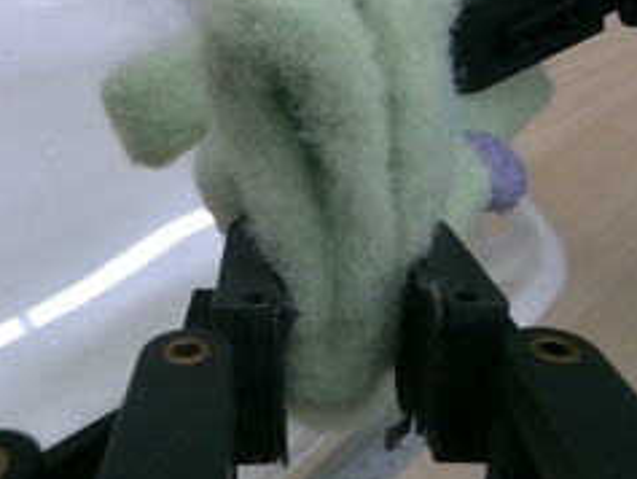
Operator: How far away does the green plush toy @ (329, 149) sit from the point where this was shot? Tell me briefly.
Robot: The green plush toy @ (329, 149) has a depth from the camera of 7.8 cm.
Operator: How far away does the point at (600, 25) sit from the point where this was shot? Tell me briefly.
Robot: The point at (600, 25) has a depth from the camera of 13.0 cm.
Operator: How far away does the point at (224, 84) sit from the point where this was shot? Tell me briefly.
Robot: The point at (224, 84) has a depth from the camera of 7.7 cm.
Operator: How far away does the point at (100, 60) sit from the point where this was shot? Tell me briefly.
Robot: The point at (100, 60) has a depth from the camera of 25.4 cm.
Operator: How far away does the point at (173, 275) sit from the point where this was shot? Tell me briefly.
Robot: The point at (173, 275) has a depth from the camera of 23.0 cm.
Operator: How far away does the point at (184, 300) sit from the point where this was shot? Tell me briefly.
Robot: The point at (184, 300) has a depth from the camera of 22.8 cm.
